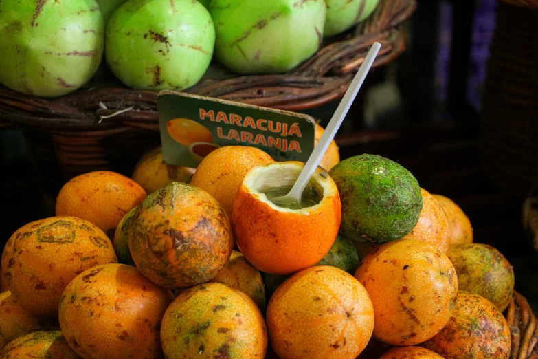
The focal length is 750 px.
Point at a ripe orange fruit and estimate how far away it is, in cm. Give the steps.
Pixel: (282, 224)
Edges: (249, 261), (326, 172)
Apparent size = sqrt((326 - 249)**2 + (261 - 172)**2) = 118 px
True size ~ 8.1 cm
Distance = focal length * true size / apparent size = 750 * 8.1 / 118 = 51.5 cm
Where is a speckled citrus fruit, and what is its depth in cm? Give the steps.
Pixel: (113, 313)
Edges: (60, 308), (161, 318)
Apparent size = sqrt((161 - 60)**2 + (318 - 308)**2) = 101 px
True size ~ 6.8 cm
Distance = focal length * true size / apparent size = 750 * 6.8 / 101 = 50.5 cm
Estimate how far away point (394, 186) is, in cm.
54.4
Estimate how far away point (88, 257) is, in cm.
55.1
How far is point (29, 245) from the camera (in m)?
0.541
